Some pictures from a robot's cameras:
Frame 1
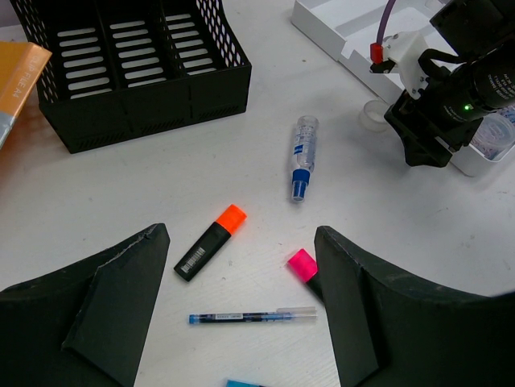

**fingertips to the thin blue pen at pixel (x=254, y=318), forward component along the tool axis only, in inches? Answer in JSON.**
{"answer_in": 1.3}

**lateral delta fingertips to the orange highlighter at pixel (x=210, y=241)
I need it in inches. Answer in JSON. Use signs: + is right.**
{"right_in": -1.7}

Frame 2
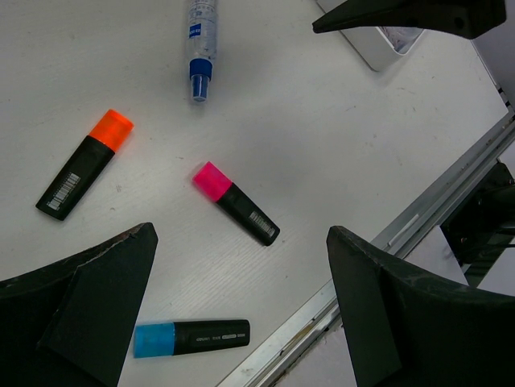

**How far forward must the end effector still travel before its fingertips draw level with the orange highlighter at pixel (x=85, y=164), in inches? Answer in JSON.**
{"answer_in": 4.2}

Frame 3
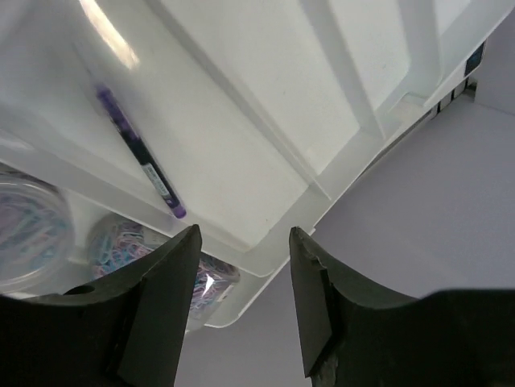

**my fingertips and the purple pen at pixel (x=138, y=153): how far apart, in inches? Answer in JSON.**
{"answer_in": 4.0}

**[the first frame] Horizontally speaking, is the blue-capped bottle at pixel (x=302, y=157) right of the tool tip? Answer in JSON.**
{"answer": true}

